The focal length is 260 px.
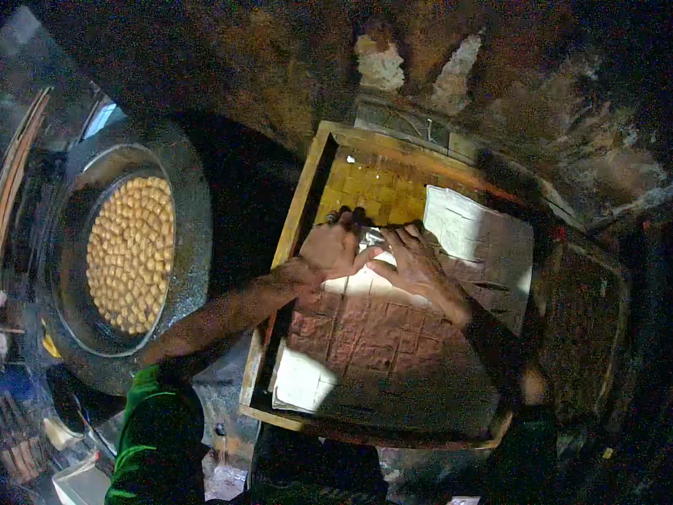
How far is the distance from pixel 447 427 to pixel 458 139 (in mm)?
841

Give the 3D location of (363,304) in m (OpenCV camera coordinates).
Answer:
(0.048, 0.093, 0.458)

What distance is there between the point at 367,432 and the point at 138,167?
134.2 centimetres

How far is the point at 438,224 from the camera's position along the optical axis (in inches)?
19.25

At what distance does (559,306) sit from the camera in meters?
0.477

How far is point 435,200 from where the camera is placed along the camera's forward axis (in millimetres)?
495

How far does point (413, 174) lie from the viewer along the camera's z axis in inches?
20.31

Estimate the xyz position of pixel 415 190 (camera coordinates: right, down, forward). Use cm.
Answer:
(16.5, -13.0, 51.4)

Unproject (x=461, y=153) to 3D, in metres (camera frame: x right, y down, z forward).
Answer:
(0.422, -0.330, 0.750)

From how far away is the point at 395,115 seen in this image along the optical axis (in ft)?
2.462

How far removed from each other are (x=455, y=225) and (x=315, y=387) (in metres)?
0.426

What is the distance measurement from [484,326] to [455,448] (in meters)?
0.312

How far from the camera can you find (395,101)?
29.00 inches

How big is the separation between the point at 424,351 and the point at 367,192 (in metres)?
0.333

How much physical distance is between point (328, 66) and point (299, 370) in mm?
912

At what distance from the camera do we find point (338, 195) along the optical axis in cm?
50.3

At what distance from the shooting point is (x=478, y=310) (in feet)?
1.552

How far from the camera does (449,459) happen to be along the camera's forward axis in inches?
17.05
